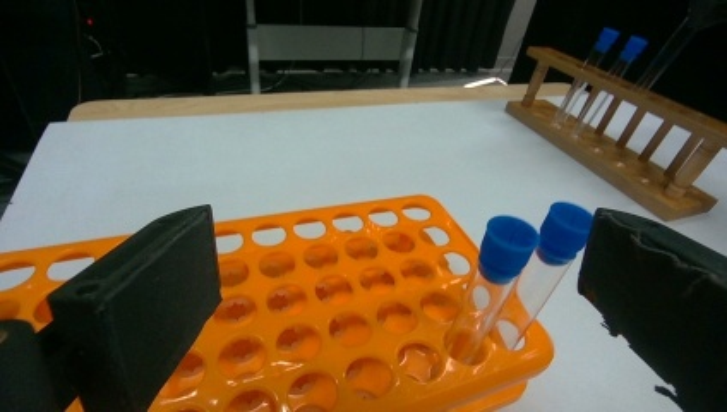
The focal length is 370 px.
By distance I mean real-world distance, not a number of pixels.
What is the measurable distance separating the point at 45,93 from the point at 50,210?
120.7 cm

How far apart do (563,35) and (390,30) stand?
30.10 inches

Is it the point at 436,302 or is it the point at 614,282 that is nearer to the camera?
the point at 614,282

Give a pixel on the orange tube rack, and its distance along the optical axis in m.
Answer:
(333, 292), 0.181 m

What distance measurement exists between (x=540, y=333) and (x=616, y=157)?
329mm

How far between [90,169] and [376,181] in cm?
24.0

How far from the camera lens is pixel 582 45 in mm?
1292

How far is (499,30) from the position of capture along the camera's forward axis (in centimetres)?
253.7

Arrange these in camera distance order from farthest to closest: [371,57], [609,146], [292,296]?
1. [371,57]
2. [609,146]
3. [292,296]

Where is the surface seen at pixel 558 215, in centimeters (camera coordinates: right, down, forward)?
(6.8, 0.3, 12.9)

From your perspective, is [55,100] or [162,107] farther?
[55,100]

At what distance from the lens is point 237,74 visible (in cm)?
209.6

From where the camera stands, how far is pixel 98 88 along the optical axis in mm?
1270

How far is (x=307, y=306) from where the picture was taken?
16.7 cm

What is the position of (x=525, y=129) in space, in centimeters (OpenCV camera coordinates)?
(20.5, -9.8, 47.1)

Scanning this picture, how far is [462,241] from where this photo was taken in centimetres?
21.4

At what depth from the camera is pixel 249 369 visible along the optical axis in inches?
5.63

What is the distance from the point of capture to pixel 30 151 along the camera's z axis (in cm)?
117.3
